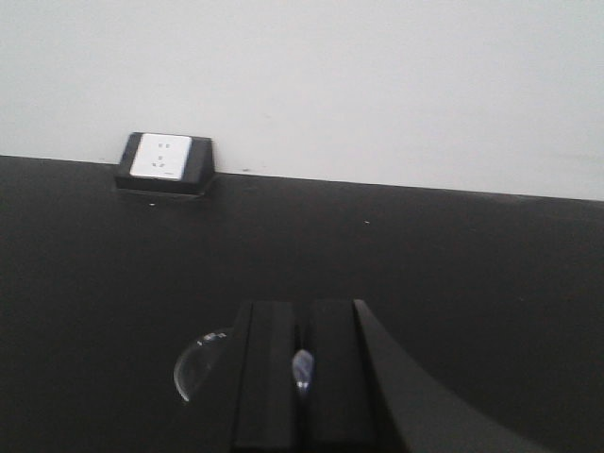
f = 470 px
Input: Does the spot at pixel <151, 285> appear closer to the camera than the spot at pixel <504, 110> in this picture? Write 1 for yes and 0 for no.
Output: 1
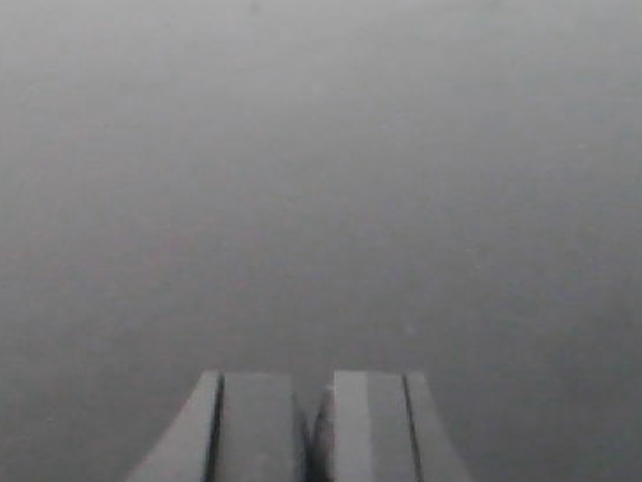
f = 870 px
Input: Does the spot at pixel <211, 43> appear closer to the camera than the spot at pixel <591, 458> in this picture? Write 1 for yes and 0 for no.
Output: 0
